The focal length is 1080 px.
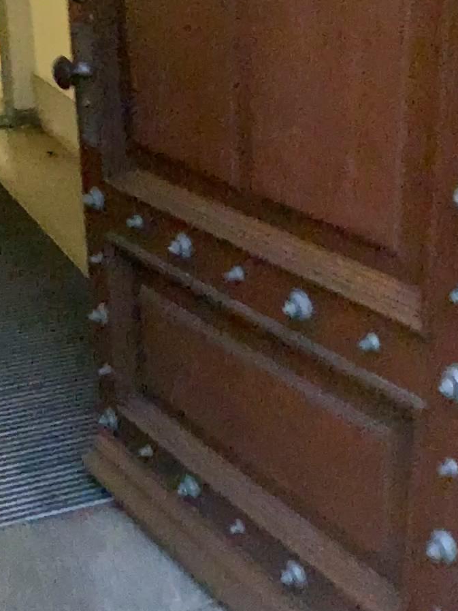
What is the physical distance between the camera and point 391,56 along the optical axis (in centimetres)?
161

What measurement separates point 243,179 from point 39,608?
1050 mm

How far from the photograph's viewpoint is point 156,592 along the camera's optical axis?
95.6 inches

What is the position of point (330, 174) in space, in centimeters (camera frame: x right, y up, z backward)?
(17, 22, -182)

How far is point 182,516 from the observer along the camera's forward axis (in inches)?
98.9

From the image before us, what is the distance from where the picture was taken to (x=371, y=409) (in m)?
1.87

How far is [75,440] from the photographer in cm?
306

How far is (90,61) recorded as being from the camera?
2368 mm

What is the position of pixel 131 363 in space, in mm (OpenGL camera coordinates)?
(-236, -141, -2648)

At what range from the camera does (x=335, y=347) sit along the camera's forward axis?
1.89 meters

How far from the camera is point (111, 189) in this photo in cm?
246

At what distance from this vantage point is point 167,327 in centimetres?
247

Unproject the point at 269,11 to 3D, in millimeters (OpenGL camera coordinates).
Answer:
(69, 501, -1852)
